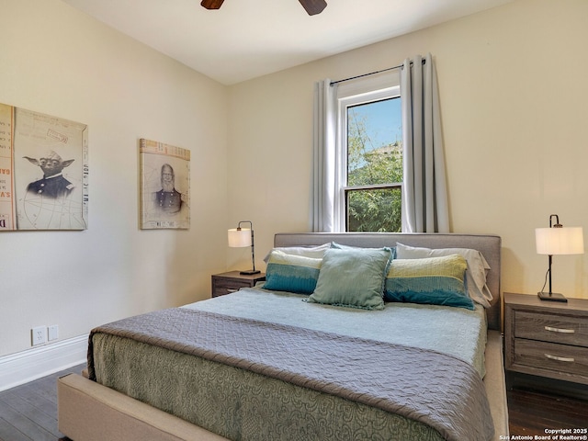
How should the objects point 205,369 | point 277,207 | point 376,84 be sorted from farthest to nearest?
point 277,207, point 376,84, point 205,369

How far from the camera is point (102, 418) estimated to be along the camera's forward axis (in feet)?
4.78

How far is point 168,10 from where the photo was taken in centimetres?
266

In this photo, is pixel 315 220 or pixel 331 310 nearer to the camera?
pixel 331 310

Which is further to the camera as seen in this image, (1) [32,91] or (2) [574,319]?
(1) [32,91]

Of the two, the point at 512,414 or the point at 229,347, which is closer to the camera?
the point at 229,347

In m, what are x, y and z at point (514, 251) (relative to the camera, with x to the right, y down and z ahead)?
(1.72, 0.24, 2.59)

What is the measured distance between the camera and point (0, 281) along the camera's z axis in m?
2.26

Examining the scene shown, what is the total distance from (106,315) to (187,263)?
97 cm

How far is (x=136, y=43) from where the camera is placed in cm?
313

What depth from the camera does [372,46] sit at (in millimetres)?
3217

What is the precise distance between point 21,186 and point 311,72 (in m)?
2.79

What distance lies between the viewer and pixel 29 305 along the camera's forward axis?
94.7 inches

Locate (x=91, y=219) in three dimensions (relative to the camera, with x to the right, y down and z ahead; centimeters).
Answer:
(-168, -1, 276)

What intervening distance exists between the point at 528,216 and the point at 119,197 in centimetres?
339

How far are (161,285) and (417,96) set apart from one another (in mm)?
3010

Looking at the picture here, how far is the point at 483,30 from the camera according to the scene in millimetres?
2729

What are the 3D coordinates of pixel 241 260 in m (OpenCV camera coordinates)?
(-0.64, 0.49, 4.05)

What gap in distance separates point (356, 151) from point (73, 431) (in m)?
3.00

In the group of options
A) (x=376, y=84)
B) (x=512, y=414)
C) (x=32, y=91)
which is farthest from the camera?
(x=376, y=84)

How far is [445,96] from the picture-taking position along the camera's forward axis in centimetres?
287

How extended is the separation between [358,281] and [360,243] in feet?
2.83

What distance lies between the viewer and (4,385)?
225cm
